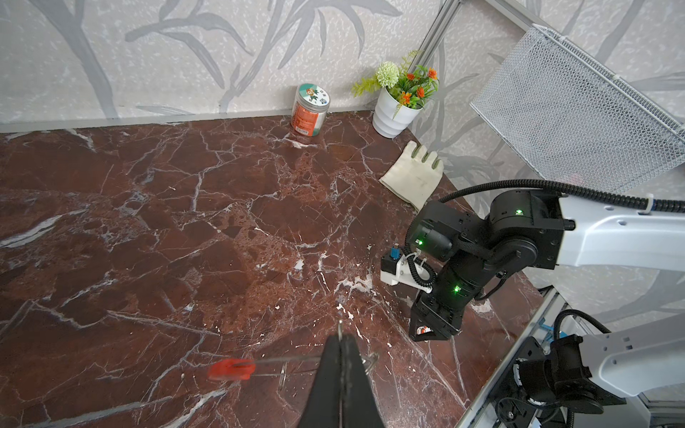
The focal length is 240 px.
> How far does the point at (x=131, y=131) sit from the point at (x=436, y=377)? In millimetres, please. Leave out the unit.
702
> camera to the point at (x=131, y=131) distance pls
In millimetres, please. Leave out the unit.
454
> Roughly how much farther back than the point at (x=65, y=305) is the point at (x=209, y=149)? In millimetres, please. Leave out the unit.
196
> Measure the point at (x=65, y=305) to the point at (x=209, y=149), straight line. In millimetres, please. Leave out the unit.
313
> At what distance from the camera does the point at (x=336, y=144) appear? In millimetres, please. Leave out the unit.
649
